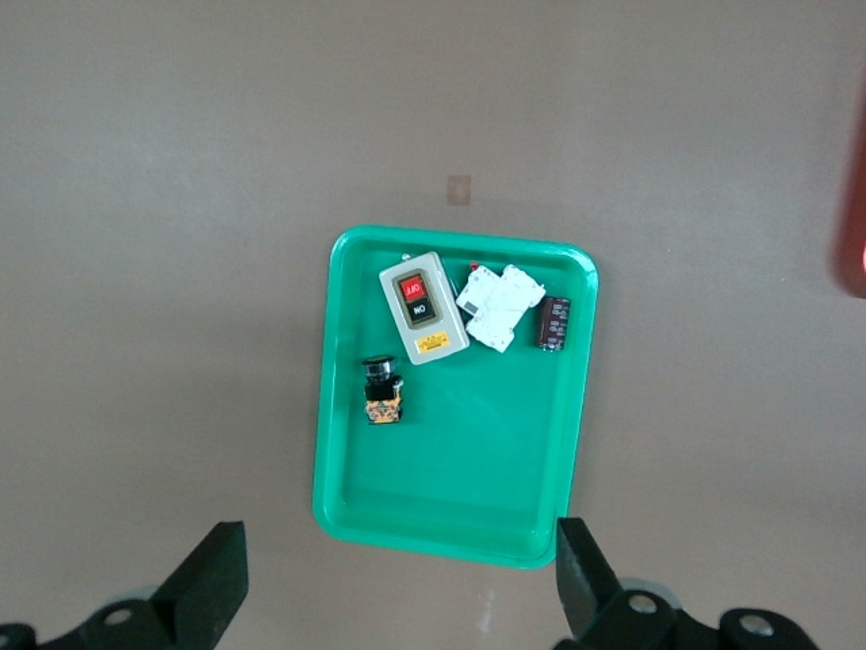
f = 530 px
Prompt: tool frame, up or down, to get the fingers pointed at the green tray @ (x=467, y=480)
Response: Down

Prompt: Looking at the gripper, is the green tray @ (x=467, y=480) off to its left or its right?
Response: Right!

